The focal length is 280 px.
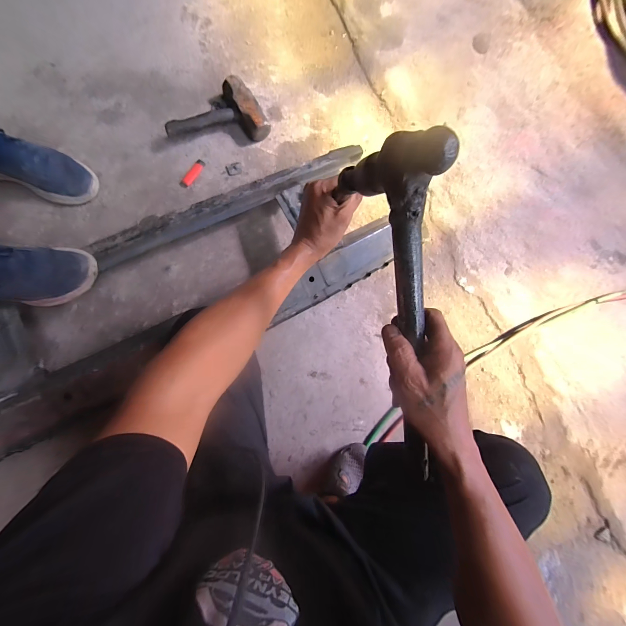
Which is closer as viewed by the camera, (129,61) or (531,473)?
(531,473)

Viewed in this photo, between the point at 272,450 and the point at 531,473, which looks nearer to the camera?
the point at 531,473

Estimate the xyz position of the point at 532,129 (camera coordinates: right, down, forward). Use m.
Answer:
(0.650, -0.542, 0.836)

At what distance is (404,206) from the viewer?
0.24 m

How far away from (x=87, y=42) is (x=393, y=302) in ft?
3.54

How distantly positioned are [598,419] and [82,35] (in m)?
1.77

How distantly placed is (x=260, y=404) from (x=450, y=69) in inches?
41.98

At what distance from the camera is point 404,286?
0.27 metres

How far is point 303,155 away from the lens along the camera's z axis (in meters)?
0.81

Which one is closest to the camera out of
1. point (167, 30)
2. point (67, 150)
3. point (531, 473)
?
point (531, 473)

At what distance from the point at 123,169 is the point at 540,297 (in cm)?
119.6

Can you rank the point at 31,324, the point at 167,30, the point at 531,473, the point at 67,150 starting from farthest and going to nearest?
the point at 167,30 > the point at 67,150 > the point at 31,324 > the point at 531,473

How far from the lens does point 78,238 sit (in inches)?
27.92

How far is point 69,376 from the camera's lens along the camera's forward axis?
0.56m

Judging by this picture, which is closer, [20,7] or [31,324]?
[31,324]

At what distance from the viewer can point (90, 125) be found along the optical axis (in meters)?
0.74

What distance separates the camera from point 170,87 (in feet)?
2.51

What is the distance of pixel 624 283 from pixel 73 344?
4.819ft

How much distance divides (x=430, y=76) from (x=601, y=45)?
45.4 cm

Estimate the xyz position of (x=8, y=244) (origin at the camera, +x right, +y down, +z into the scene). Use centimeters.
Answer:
(-72.5, -16.4, 67.3)

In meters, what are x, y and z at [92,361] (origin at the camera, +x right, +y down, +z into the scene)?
(-0.442, 0.098, 0.566)

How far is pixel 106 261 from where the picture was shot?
64.8 centimetres

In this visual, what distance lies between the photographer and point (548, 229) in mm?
822
